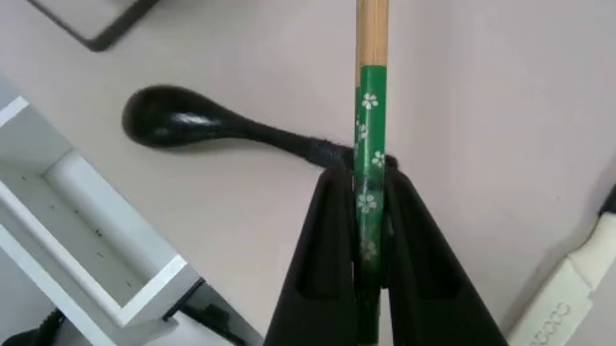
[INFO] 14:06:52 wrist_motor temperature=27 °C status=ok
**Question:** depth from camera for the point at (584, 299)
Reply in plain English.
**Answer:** It's about 21.0 centimetres away.

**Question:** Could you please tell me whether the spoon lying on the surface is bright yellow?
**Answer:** No, the spoon is black.

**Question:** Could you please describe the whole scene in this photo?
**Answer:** A black gripper holds wooden chopsticks with a green, flower-patterned section above a pale surface. A black spoon lies behind them, and a white open-topped tray or drawer is at the lower left. Part of a white object with a flower design and a dark end is at the right edge, and the corner of a dark-edged item shows at the upper left.

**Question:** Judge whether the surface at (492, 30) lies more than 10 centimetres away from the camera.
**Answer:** Yes.

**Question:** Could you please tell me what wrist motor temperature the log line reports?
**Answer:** The log line reports a wrist motor temperature of 27 °C.

